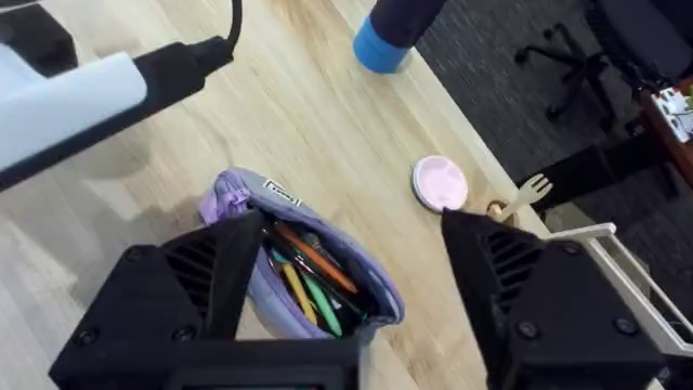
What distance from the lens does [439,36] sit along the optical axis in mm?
2003

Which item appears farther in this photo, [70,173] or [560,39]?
[560,39]

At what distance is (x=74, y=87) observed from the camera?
0.169 metres

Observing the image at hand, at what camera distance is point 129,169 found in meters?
0.394

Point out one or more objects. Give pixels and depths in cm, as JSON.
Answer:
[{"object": "bag", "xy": [239, 200], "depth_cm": 32.7}, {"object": "orange pen", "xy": [316, 258], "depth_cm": 39.6}]

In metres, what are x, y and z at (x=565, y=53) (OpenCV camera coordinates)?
(1.186, -0.752, 2.188)

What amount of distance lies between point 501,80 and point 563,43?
0.719 m

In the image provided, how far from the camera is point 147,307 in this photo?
0.113m

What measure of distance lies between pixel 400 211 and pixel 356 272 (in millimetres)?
134

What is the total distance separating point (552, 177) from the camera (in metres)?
1.453

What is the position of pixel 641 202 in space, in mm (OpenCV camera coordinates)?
(1583, 69, 2156)

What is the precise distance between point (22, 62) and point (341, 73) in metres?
0.397

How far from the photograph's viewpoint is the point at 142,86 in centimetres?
19.0

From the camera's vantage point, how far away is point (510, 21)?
2312 mm

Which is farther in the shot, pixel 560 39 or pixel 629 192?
pixel 560 39

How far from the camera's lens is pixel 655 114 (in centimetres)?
107.6

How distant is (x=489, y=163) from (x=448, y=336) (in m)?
0.266

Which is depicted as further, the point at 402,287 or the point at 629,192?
the point at 629,192
